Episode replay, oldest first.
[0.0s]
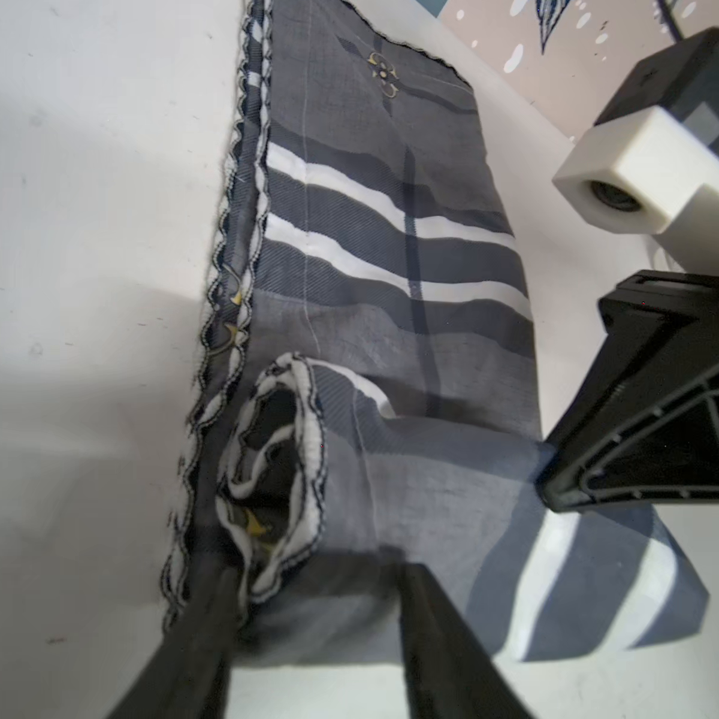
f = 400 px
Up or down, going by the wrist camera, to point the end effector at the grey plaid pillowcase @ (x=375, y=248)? up
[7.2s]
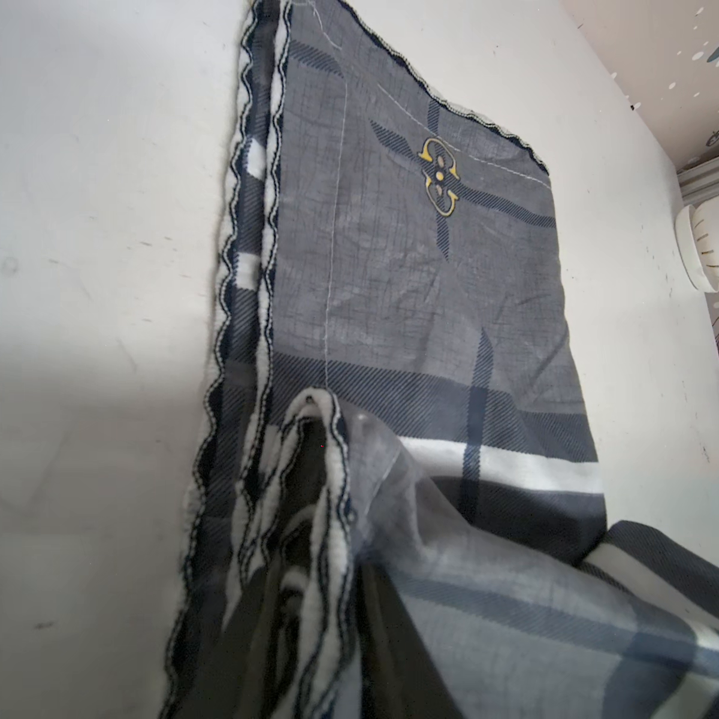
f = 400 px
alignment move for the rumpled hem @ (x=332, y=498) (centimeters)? right 0.2 centimeters / up 2.9 centimeters
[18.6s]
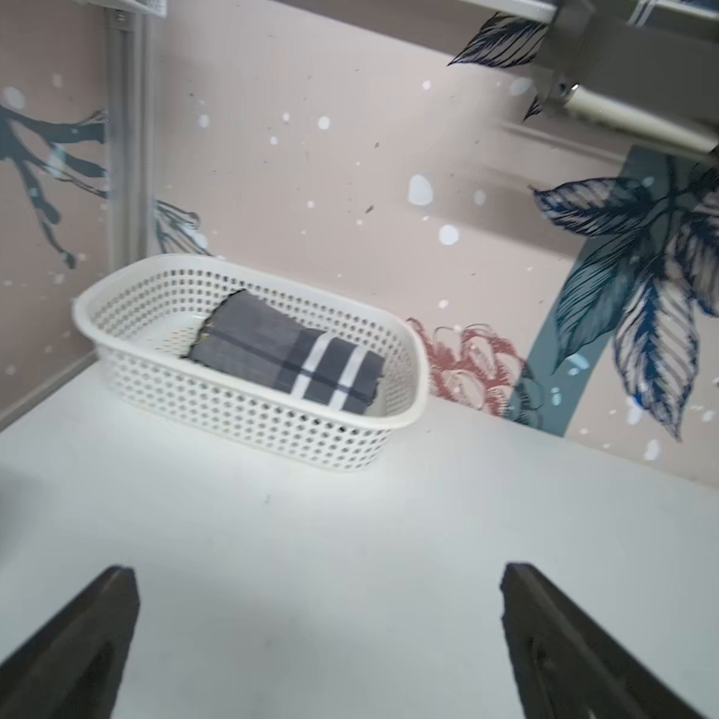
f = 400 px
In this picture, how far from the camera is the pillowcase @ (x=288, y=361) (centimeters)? roughly 44.2 centimeters
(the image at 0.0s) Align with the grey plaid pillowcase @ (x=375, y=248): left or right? right
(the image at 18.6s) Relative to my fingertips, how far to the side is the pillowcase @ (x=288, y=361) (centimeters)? left 3.8 centimeters
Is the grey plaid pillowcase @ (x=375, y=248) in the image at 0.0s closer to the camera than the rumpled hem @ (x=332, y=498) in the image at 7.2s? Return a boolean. false
